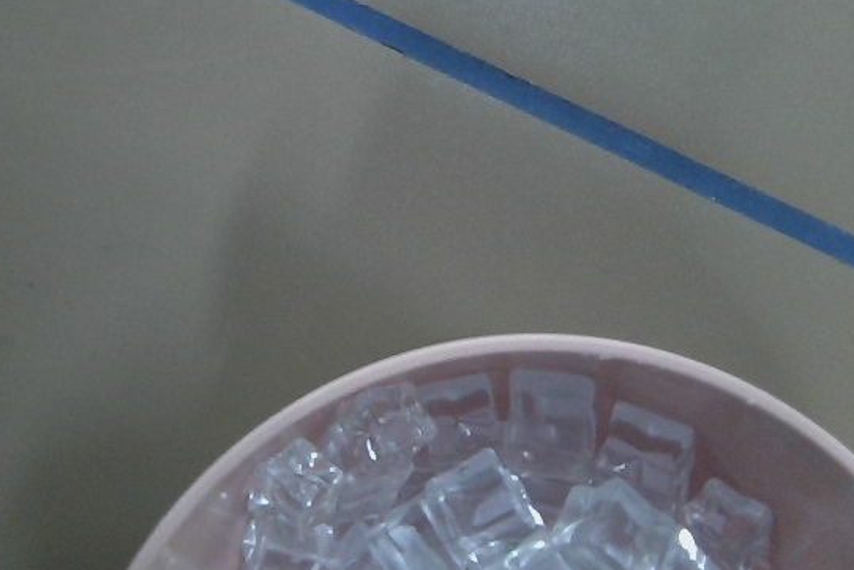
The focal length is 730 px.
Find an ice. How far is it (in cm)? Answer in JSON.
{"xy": [728, 523], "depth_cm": 20.2}
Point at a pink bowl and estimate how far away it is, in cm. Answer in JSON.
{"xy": [760, 444], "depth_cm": 17.5}
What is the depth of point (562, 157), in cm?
25.4
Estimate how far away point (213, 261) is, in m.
0.253
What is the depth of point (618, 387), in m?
0.197
